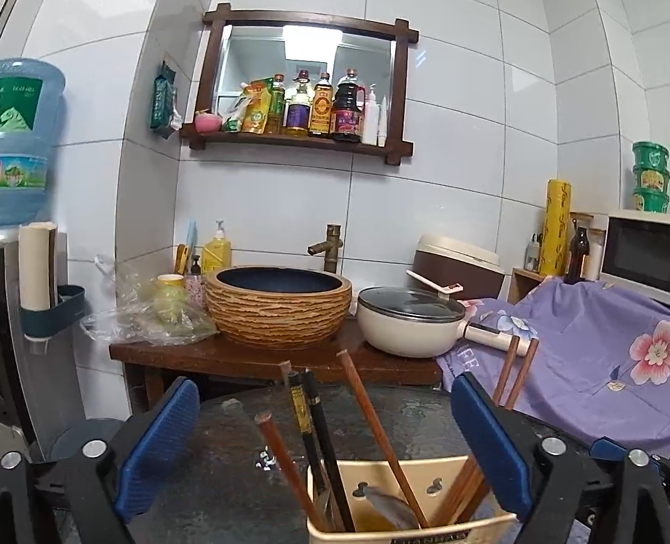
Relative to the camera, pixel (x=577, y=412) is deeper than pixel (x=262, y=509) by 25.5 centimeters.
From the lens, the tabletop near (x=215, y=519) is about 28.7 centimeters away.
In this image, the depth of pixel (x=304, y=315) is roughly 74.9 centimeters.
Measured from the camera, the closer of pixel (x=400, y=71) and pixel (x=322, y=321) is pixel (x=322, y=321).
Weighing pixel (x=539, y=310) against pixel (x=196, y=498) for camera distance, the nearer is pixel (x=196, y=498).
